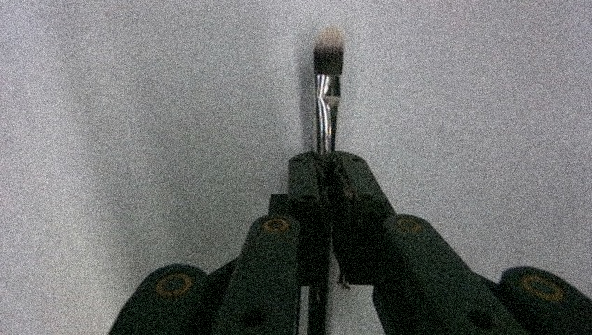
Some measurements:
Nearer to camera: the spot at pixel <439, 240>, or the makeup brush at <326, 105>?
Closer: the spot at pixel <439, 240>

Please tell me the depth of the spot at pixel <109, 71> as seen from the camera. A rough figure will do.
0.10 meters or so.

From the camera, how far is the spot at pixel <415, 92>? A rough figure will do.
About 0.10 meters.

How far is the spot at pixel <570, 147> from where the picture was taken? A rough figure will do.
I'd estimate 0.11 meters.

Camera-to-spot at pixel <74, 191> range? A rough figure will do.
Close to 0.11 meters.

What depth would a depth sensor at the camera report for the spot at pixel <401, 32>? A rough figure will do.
That's 0.10 meters.

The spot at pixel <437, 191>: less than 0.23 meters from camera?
Yes

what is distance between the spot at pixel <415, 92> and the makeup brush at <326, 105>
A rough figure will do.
I get 0.03 meters.

